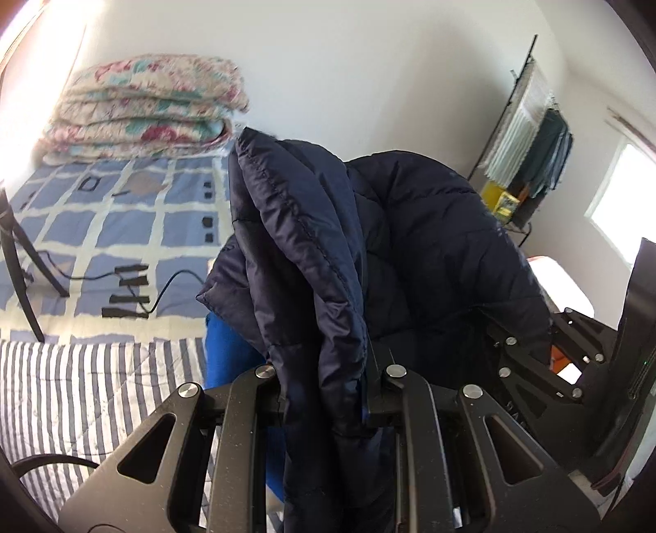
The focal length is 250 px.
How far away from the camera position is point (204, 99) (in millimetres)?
513

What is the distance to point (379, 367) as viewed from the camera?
0.275 feet

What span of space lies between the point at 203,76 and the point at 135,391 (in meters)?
0.703

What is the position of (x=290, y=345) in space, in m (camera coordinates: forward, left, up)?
(0.081, 0.014, -0.029)

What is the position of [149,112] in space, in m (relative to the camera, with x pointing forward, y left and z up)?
(0.479, 0.513, 0.415)

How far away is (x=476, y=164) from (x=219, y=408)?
5.644ft

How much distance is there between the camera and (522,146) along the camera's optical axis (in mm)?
1294

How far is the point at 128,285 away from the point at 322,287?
37.1 centimetres

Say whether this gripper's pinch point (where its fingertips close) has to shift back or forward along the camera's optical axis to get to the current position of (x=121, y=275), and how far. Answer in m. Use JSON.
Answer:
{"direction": "forward", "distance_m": 0.165}

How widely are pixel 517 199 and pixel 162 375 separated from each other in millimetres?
2313

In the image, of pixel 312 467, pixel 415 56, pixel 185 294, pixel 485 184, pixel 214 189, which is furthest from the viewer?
pixel 485 184

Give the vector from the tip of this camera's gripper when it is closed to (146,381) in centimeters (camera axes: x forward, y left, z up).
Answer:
(7.8, 21.6, -10.9)

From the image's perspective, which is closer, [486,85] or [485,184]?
[486,85]

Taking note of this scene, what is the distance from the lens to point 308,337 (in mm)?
84

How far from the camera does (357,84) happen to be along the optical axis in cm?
108.6

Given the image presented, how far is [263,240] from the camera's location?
9.1 cm

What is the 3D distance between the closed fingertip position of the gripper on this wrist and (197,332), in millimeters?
242

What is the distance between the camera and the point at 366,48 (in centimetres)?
93.6

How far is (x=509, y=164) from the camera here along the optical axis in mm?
1371

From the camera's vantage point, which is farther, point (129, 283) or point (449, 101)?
point (449, 101)

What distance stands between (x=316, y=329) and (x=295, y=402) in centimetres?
2.7

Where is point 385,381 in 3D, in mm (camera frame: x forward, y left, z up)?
(75, -18, -41)

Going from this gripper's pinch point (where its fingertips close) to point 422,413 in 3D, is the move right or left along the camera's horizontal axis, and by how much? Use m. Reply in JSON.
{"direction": "right", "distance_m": 0.025}

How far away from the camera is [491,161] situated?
1298mm

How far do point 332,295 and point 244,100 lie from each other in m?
0.739

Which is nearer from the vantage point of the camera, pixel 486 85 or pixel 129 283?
pixel 129 283

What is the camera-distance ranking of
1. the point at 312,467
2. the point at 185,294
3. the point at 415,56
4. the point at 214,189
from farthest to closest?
the point at 415,56 > the point at 214,189 > the point at 185,294 > the point at 312,467
